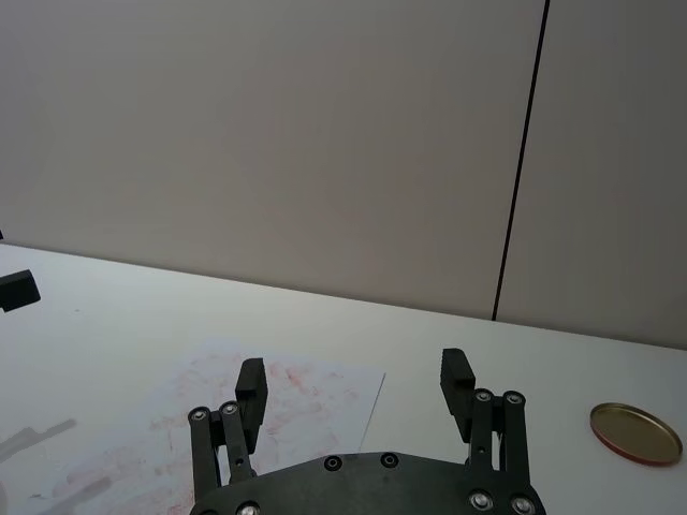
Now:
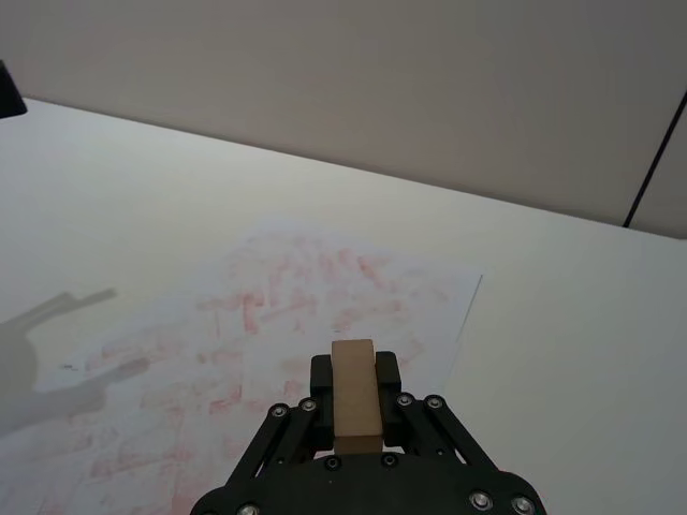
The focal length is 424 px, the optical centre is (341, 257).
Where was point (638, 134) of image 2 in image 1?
[486, 255]
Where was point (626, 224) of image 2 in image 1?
[493, 318]
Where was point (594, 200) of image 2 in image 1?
[467, 302]
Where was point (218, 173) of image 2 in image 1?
[161, 301]
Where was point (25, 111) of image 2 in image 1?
[40, 300]
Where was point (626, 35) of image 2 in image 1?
[463, 191]
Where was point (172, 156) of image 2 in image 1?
[117, 287]
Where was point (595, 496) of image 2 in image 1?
out of view
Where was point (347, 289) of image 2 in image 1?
[277, 397]
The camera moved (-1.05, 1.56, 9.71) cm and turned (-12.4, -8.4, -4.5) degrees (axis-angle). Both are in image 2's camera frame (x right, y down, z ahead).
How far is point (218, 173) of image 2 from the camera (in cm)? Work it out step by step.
Match in image 1: (161, 301)
Lens distortion: small
Corrected for the turn = (161, 301) rotated by (12.4, 8.4, 4.5) degrees = (231, 198)
Parallax in y = 198 − 173 = 25 px
Pixels from centre = 198 − 257 = -59 px
Depth = (focal length × move down − pixels from centre × move ahead) / parallax = (424 × 1.56 − (-59) × 9.71) / 25 = (661.44 − (-572.89)) / 25 = 1234.33 / 25 = 49.4 cm
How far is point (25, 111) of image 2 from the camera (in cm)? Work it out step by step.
Match in image 1: (40, 300)
Lens distortion: small
Corrected for the turn = (40, 300) rotated by (12.4, 8.4, 4.5) degrees = (125, 188)
Parallax in x = 125 − 25 = 100 px
Pixels from centre = 125 − 341 = -216 px
Depth = (focal length × move right − pixels from centre × move ahead) / parallax = (424 × (-1.05) − (-216) × 9.71) / 100 = (-445.2 − (-2097.36)) / 100 = 1652.16 / 100 = 16.5 cm
